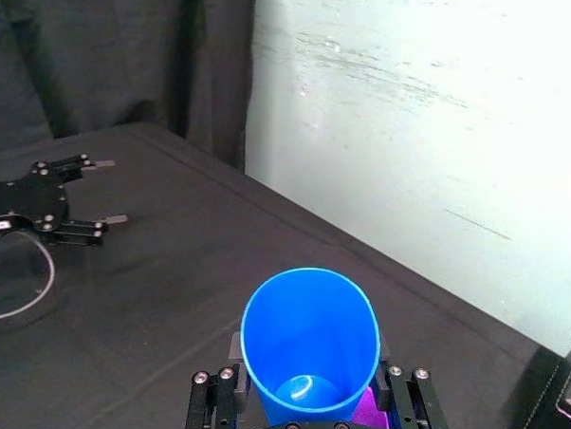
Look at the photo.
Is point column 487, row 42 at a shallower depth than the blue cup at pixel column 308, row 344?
No

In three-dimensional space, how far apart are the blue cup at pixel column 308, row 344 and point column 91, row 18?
Approximately 76.3 cm

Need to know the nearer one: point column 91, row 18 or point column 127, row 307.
Point column 127, row 307

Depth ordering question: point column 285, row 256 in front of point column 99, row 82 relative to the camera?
Yes

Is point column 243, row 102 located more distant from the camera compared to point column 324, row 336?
Yes

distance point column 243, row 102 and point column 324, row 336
Approximately 72.5 cm

